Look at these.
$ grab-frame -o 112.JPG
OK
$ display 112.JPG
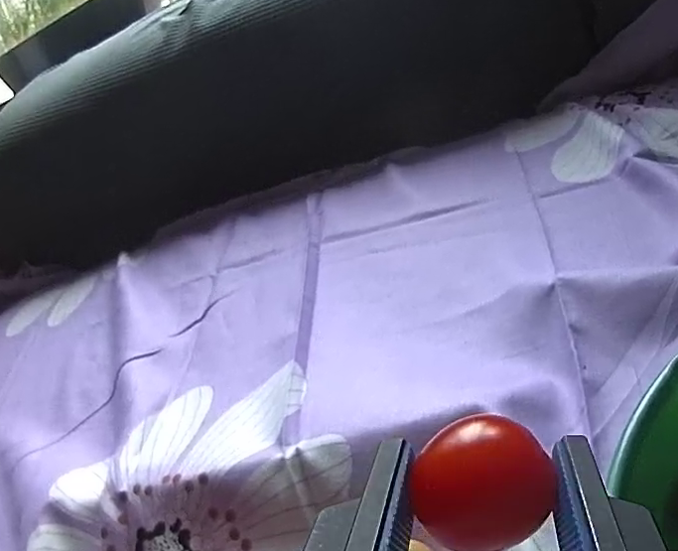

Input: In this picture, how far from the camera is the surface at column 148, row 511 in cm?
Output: 30.4
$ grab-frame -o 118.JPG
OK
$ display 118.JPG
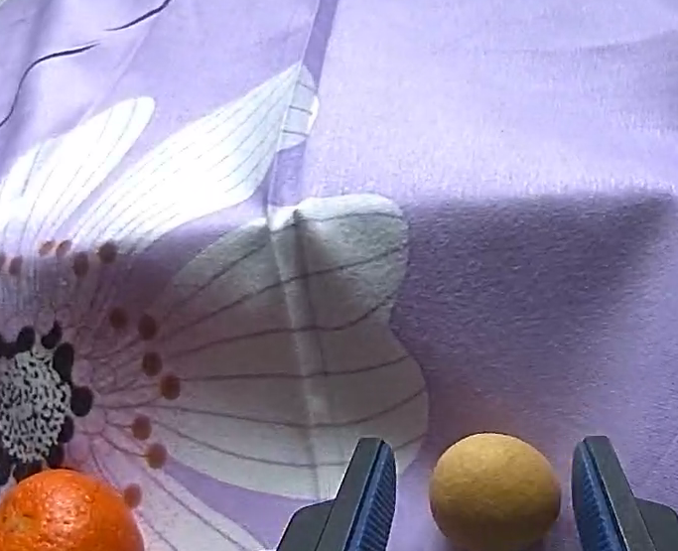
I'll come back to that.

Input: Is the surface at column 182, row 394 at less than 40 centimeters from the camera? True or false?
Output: true
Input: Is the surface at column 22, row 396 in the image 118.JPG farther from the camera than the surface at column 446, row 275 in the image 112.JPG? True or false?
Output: false
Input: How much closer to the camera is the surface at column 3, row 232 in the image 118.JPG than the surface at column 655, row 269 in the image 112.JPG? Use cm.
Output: 11.3
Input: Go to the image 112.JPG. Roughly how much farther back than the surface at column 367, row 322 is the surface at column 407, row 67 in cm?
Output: 16.8
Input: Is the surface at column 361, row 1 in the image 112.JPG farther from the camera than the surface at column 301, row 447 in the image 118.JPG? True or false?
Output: true
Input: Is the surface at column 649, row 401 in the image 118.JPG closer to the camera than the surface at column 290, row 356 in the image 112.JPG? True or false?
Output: true
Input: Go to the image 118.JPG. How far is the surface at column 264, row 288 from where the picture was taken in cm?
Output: 14.9
